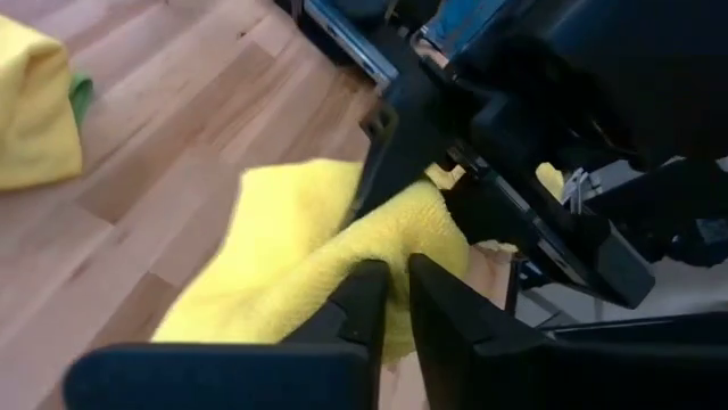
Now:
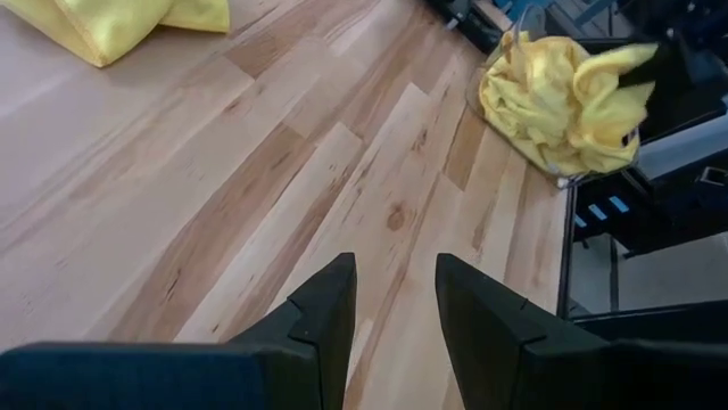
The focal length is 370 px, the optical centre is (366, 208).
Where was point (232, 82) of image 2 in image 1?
[82, 236]
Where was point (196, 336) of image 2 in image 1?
out of view
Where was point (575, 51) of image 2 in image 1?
hidden
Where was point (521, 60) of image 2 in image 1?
hidden
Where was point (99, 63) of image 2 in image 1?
out of view
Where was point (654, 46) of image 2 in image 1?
hidden
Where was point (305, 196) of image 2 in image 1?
hidden
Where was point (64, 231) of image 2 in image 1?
out of view
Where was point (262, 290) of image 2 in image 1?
out of view
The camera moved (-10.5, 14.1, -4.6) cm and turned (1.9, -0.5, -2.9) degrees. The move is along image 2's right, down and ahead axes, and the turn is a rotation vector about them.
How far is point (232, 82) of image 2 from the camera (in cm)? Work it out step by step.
In image 1: (82, 236)
Lens distortion: small
Corrected for the turn = (82, 236) rotated by (-1.9, 0.5, 2.9) degrees = (85, 234)
Shift in y = 234 − 82 = 152 px
Pixels from centre = 234 − 208 = 26 px
Depth = (focal length × move down − pixels from centre × move ahead) / shift = (370 × 14.1 − 26 × (-4.6)) / 152 = (5217 − (-119.6)) / 152 = 5336.6 / 152 = 35.1 cm
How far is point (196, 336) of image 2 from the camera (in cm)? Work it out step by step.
In image 1: out of view, so can't triangulate
Depth by eye ≈ 25.6 cm
